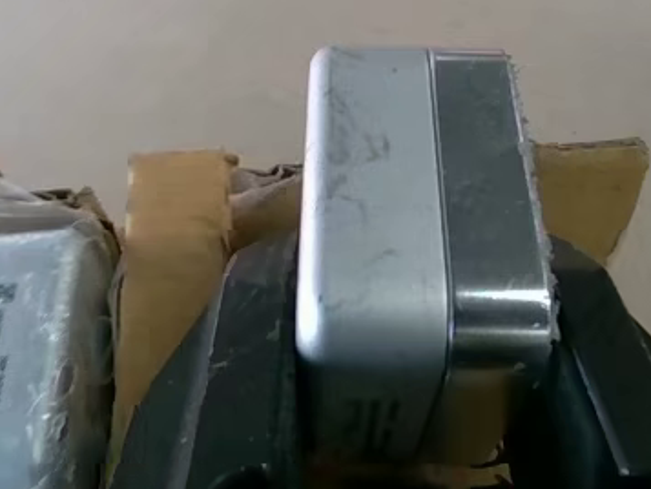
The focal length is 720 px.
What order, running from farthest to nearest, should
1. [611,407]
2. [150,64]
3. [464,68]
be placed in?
[150,64] → [464,68] → [611,407]

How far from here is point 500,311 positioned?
0.07 meters

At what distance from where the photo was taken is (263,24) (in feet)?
0.63

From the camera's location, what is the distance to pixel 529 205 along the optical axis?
7.0 cm

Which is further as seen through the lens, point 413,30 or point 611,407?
point 413,30

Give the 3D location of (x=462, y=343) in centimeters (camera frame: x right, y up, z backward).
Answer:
(1.2, -0.9, -6.5)

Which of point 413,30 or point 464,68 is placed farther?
point 413,30

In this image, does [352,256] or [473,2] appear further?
[473,2]

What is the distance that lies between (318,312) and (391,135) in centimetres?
2.2

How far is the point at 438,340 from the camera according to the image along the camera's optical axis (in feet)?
0.21

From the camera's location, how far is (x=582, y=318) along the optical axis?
7.0cm

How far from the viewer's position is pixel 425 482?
0.274 feet

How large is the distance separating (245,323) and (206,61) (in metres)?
0.12

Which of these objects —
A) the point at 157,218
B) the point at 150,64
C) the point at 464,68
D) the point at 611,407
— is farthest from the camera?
the point at 150,64

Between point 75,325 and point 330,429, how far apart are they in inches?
1.47

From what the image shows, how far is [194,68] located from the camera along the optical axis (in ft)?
0.60

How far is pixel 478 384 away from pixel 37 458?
52 millimetres

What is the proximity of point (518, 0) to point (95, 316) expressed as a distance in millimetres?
155

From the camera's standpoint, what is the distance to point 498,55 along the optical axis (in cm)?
8.3

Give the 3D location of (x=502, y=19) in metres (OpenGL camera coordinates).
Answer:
(0.049, 0.062, -0.194)

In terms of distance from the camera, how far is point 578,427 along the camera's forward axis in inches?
2.50

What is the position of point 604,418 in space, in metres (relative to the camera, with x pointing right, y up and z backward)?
(0.023, -0.015, -0.061)
